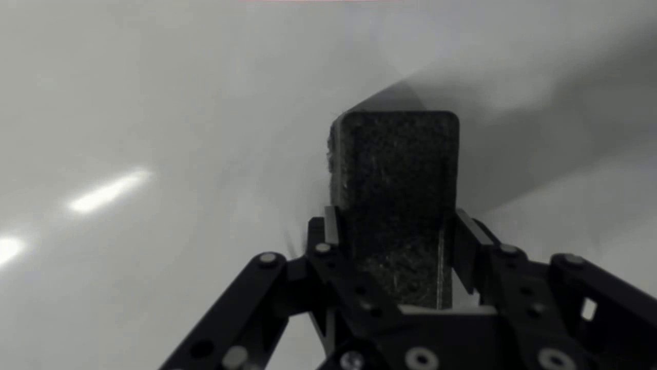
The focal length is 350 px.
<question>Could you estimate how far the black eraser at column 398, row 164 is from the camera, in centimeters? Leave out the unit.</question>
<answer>14.7</answer>
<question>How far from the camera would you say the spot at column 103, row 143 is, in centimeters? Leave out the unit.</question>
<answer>15.7</answer>
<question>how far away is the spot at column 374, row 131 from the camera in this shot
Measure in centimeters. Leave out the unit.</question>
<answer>14.4</answer>
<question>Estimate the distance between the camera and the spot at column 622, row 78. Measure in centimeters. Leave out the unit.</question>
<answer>17.1</answer>
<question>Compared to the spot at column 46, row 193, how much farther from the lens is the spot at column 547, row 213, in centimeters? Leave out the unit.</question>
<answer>2.8</answer>
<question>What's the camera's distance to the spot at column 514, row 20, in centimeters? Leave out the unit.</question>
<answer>16.5</answer>
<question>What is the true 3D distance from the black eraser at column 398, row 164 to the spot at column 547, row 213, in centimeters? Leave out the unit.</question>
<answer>9.9</answer>
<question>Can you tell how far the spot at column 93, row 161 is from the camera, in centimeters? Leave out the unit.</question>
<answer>15.8</answer>
